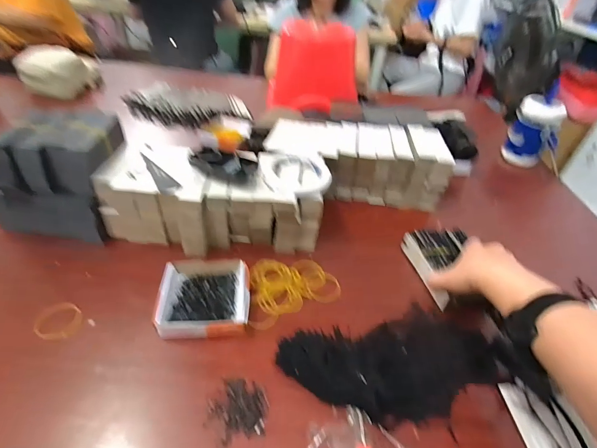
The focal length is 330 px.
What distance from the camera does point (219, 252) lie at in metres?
0.55

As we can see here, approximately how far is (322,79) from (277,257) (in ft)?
1.85

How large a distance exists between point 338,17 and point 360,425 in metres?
1.49

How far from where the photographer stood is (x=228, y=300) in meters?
0.46

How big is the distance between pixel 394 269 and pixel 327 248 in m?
0.12

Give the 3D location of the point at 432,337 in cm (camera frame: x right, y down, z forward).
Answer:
(17.5, 14.8, 43.6)

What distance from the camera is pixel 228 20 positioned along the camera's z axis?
1.90 metres

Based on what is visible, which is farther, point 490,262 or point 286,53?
point 286,53

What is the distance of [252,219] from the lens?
0.51 meters

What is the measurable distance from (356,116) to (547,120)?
1.467 ft

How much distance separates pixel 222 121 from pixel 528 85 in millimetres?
1458

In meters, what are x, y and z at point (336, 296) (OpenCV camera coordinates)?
(0.056, 0.107, 0.491)

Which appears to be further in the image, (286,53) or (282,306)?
(286,53)

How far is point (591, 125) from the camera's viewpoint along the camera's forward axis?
178.2 cm

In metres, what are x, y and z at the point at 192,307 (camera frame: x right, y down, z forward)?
(-0.142, 0.111, 0.446)

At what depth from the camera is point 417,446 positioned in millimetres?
347

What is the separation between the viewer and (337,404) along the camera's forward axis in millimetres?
370

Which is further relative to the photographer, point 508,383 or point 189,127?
point 189,127

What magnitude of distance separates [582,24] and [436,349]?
8.766 ft

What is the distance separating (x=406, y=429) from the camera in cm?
35.8

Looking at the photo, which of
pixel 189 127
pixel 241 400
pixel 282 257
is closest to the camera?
pixel 241 400

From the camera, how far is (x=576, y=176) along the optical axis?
70.89 inches

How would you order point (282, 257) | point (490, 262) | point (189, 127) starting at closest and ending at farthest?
point (490, 262) → point (282, 257) → point (189, 127)
